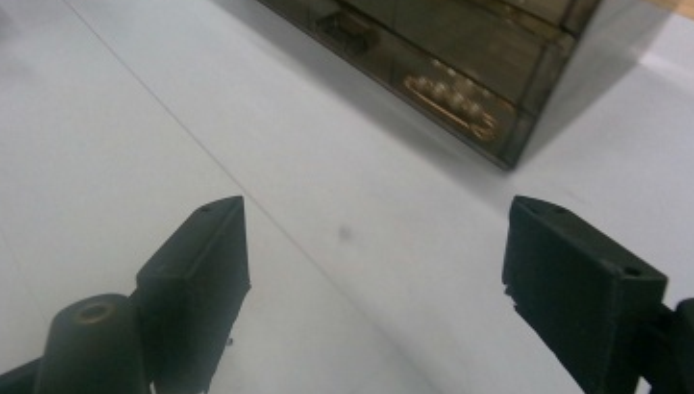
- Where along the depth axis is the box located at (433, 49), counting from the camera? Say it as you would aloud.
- Nineteen centimetres
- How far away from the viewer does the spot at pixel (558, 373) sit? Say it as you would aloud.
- Fifteen centimetres
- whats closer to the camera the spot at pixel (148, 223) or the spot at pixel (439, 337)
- The spot at pixel (439, 337)
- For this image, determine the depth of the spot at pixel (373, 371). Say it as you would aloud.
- Fourteen centimetres
